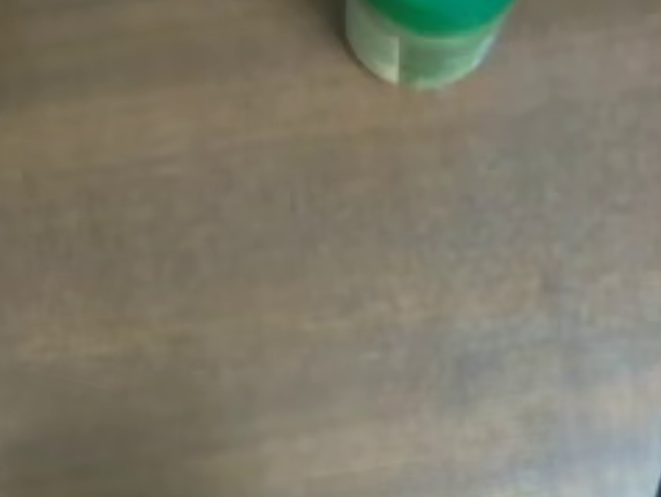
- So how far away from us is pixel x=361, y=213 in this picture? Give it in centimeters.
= 40.4
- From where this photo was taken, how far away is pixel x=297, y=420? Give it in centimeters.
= 38.6
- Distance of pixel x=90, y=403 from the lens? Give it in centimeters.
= 38.3
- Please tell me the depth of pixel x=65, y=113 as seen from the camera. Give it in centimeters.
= 40.7
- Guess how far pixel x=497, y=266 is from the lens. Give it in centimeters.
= 40.2
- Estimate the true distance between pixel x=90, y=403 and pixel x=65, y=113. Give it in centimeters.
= 13.3
